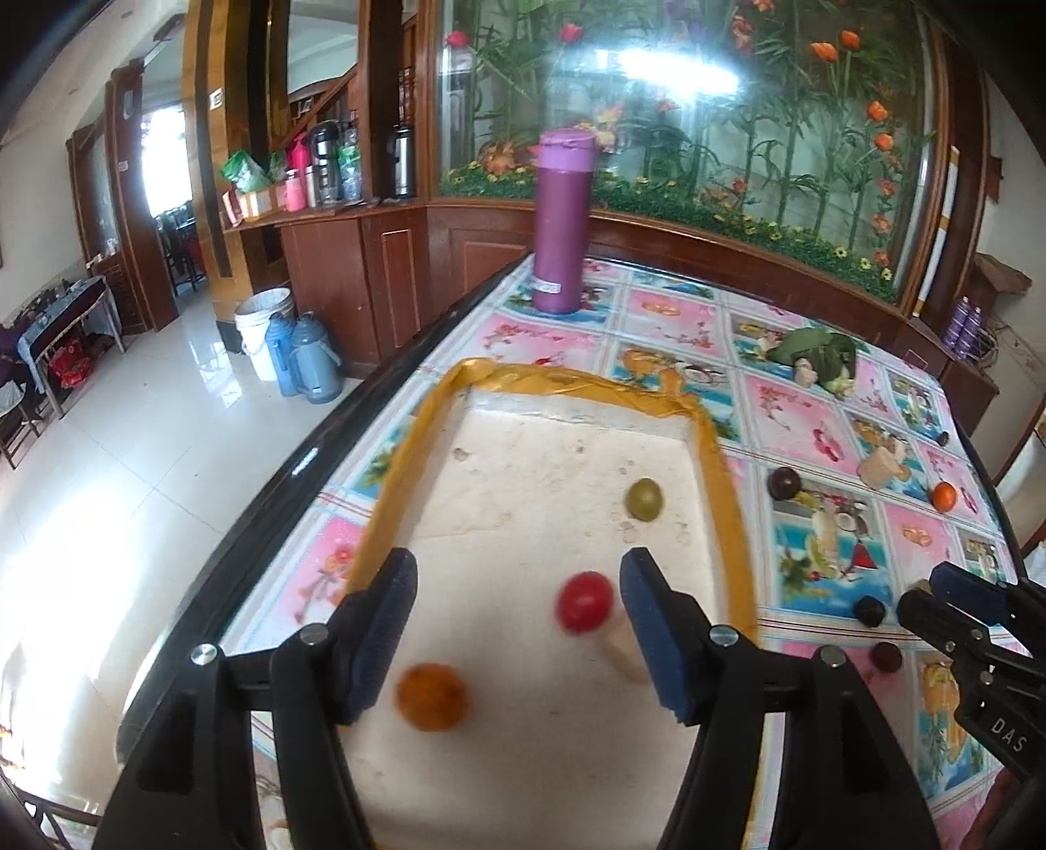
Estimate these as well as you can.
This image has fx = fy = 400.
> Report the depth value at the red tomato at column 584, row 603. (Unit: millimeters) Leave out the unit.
178
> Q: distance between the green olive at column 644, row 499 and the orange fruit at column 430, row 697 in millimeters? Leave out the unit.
163
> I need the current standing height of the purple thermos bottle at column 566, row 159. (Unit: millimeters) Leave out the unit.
203
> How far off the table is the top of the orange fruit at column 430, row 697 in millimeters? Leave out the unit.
30
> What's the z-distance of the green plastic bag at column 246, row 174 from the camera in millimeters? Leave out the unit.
1082
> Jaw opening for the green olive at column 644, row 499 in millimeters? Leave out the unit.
25
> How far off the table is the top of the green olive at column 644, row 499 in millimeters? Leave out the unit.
21
